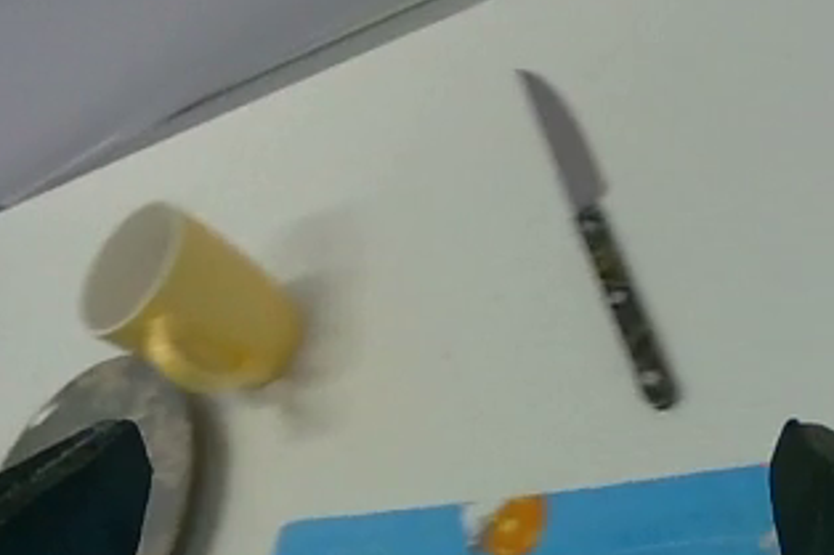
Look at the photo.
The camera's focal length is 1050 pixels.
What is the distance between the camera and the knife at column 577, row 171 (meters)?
0.518
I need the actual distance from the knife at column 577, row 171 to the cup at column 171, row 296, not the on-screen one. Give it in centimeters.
21.2
